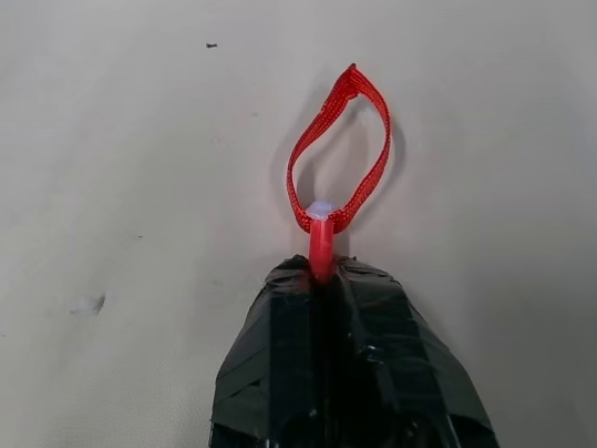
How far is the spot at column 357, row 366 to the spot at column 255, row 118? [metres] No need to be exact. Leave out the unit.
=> 0.09
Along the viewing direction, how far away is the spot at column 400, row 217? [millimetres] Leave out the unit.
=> 114
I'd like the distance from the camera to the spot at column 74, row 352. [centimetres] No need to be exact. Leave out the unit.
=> 10
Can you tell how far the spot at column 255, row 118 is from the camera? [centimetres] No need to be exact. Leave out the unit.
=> 13
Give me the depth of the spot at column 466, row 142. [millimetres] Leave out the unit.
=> 127
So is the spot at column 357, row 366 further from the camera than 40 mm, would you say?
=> yes
